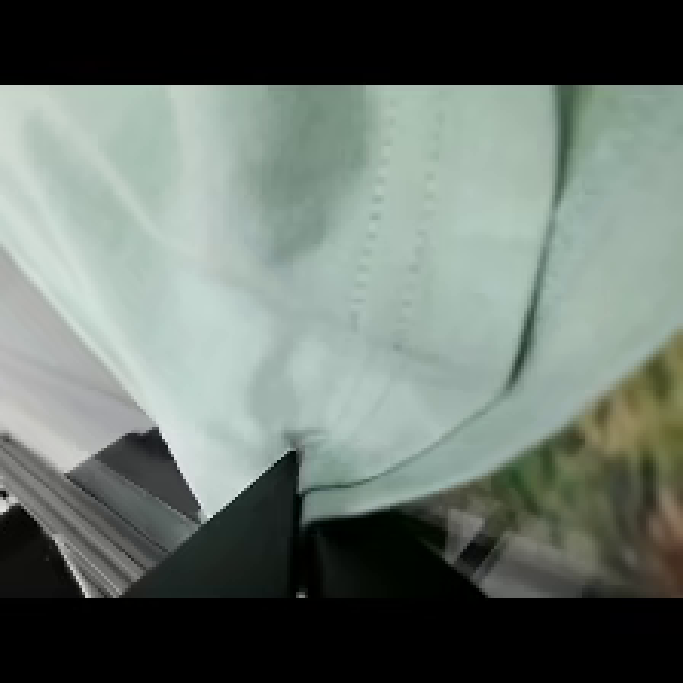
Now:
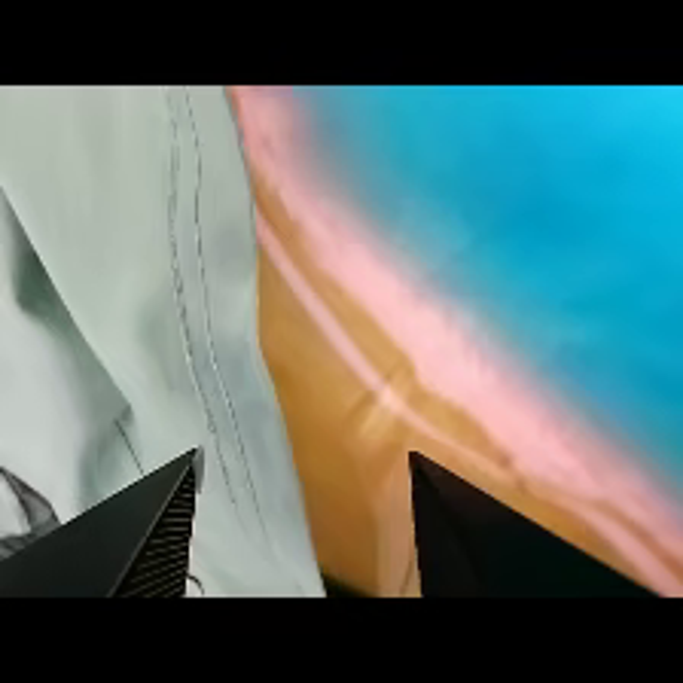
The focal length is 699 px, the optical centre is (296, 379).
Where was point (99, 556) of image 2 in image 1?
on the gripper
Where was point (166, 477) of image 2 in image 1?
on the gripper
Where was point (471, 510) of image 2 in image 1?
on the gripper
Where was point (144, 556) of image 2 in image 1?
on the gripper
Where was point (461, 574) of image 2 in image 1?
on the gripper
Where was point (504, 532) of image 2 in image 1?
on the gripper
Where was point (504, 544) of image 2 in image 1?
on the gripper
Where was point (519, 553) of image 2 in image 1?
on the gripper
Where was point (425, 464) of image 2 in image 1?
on the gripper
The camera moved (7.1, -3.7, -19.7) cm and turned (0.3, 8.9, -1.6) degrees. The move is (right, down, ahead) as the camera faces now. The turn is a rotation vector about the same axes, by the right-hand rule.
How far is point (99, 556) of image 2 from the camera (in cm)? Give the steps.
In image 1: it moves with the camera, so can't triangulate
Depth by eye ≈ 13.1 cm
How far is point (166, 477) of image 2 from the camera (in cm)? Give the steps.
In image 1: it moves with the camera, so can't triangulate
Depth by eye ≈ 17.4 cm
